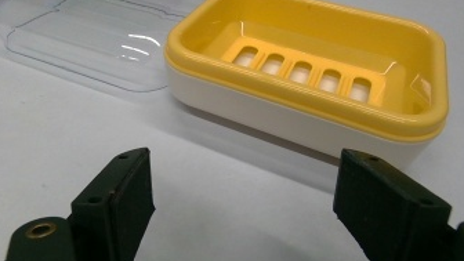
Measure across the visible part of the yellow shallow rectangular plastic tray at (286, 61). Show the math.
Actual span ≈ 12.2 cm
Edge pixels: (168, 42), (447, 105)
Apparent span = √((447 - 168)² + (105 - 42)²) = 286 px
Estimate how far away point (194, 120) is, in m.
0.161
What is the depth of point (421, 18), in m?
0.249
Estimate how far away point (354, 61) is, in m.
0.181
